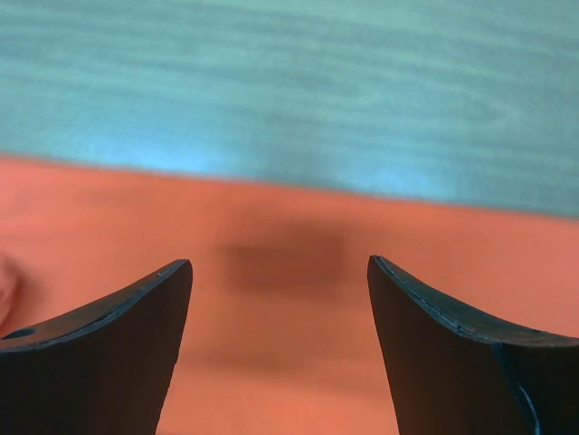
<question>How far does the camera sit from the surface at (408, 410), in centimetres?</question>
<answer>10.1 centimetres</answer>
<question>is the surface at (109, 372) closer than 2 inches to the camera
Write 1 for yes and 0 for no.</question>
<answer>0</answer>
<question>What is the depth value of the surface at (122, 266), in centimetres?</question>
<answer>18.4 centimetres</answer>
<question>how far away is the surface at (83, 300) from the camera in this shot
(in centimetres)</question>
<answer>18.6 centimetres</answer>
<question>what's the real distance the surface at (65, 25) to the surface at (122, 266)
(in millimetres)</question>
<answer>121 millimetres</answer>
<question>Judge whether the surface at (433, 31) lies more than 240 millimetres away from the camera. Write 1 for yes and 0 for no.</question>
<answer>0</answer>
